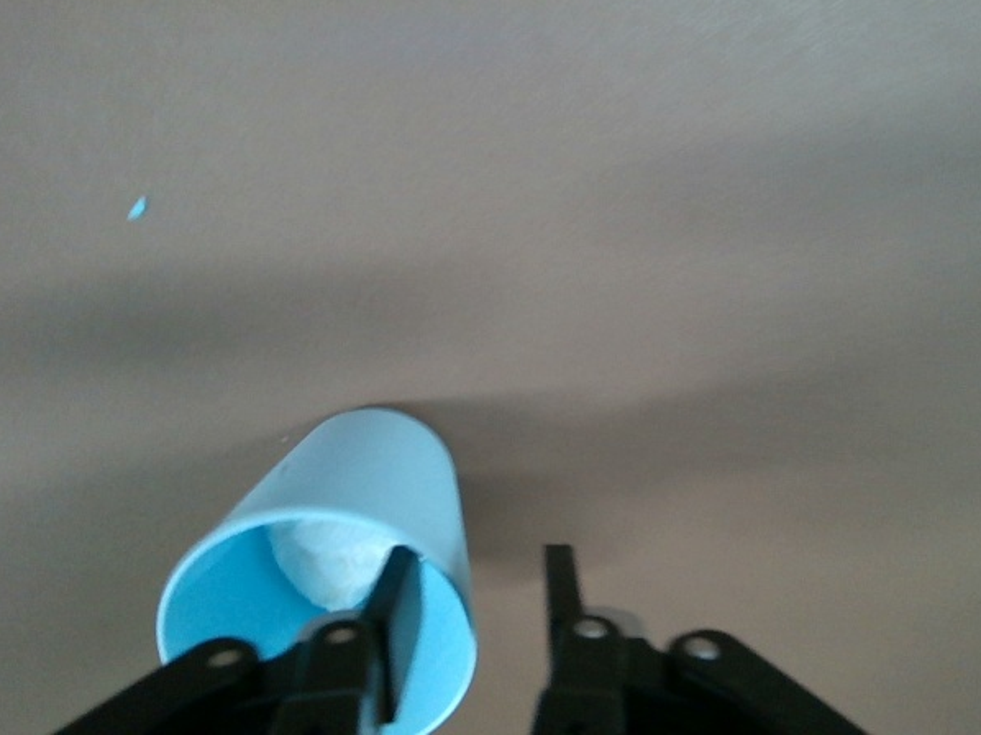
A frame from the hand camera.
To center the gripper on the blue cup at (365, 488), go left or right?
left
